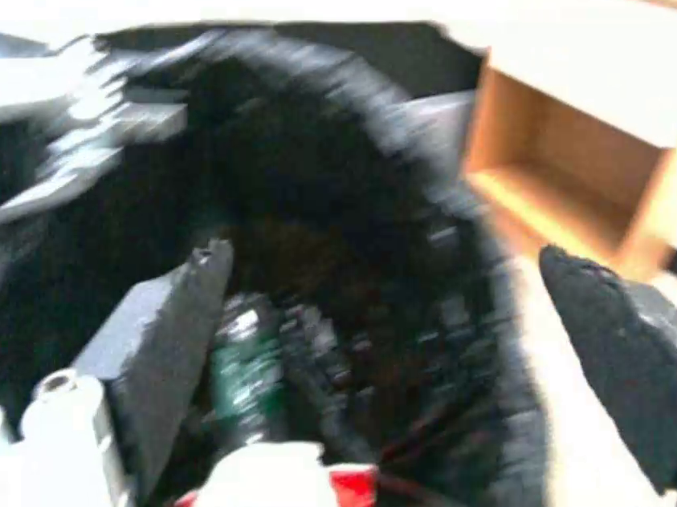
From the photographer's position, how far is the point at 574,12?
68.1cm

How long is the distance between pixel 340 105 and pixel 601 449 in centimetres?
60.9

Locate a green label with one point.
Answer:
(246, 369)

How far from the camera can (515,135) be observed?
96.5 centimetres

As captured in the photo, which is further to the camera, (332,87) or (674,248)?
(674,248)

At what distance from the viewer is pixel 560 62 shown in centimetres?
71.8

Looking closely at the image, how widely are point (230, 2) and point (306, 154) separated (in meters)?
0.429

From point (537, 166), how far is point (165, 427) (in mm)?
1081

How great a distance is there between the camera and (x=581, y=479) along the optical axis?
0.538 m

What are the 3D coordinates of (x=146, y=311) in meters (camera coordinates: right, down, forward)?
(-0.042, 0.010, 0.087)

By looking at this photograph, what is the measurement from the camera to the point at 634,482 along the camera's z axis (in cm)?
54.1

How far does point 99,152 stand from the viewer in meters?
0.193

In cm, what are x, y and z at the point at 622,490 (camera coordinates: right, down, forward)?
(40.4, 25.3, 53.0)

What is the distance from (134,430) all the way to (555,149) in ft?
3.580

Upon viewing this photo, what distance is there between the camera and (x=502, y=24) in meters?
0.798

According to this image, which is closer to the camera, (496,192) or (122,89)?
(122,89)

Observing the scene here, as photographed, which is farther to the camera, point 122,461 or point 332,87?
point 332,87

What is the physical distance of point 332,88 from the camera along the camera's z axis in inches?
8.34
